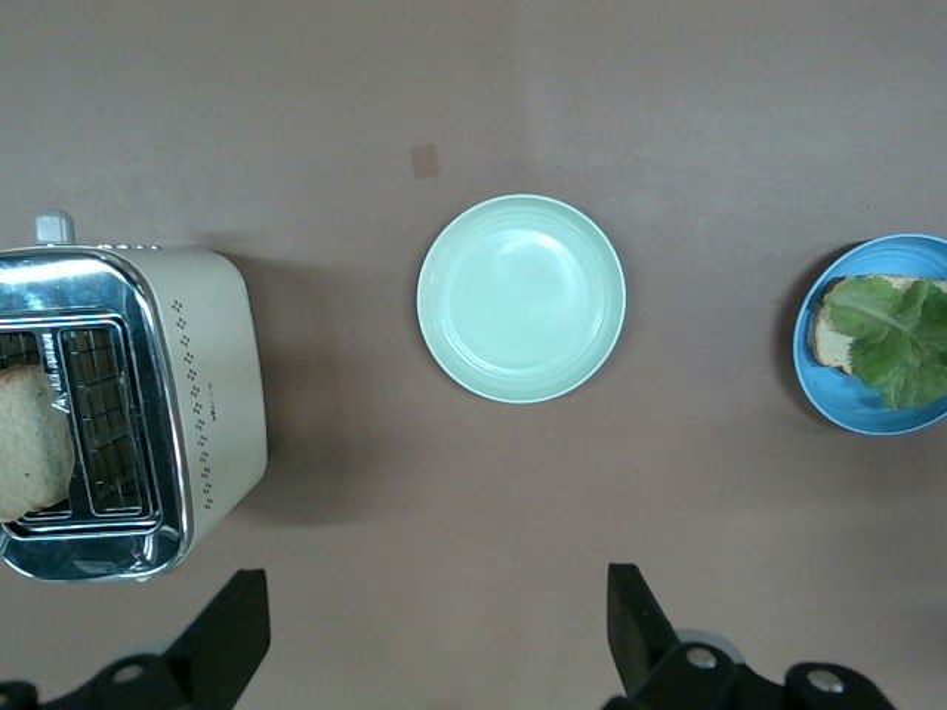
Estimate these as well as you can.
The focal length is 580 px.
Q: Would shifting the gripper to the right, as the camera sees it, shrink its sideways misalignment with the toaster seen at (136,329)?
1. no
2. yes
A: 1. no
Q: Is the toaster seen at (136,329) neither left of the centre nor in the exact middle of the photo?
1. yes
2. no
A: 2. no
